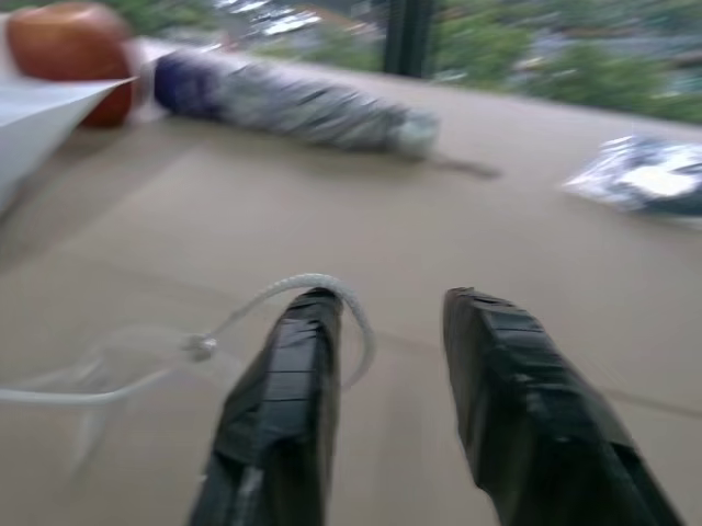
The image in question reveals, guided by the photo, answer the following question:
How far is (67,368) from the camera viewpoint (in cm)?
15.6

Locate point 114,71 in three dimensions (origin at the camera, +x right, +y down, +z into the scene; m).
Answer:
(-0.170, -0.141, 0.315)

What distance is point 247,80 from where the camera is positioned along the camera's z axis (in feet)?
1.041

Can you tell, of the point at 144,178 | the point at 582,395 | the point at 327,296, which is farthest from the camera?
the point at 144,178

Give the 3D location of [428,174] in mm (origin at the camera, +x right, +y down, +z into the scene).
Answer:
(58, -63, 307)

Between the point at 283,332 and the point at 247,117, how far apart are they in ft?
0.947

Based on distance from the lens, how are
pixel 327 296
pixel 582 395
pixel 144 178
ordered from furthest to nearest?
1. pixel 144 178
2. pixel 327 296
3. pixel 582 395

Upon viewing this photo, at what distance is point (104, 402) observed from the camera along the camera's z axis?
145mm

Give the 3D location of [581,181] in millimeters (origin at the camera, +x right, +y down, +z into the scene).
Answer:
(170, -59, 312)

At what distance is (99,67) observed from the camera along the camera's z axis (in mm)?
307

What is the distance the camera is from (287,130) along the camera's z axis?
0.321 m

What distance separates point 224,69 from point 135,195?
12.9cm

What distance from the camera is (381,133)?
0.310m

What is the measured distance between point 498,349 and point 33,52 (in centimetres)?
35.0

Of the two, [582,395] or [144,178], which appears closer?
[582,395]

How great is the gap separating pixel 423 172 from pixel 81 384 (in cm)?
24.2

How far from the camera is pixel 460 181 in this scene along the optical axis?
303mm

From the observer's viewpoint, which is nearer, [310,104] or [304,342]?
[304,342]

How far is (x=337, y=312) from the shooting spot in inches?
3.45

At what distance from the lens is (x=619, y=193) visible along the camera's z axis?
296mm

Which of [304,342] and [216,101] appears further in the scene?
[216,101]

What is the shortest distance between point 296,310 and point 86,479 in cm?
9.6

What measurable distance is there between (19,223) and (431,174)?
0.253 meters
